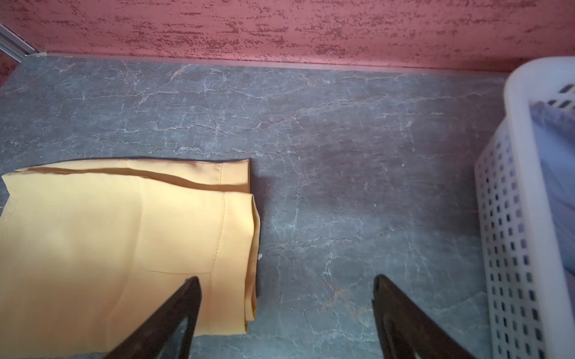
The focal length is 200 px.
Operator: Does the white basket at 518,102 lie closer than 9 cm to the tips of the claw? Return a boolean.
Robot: False
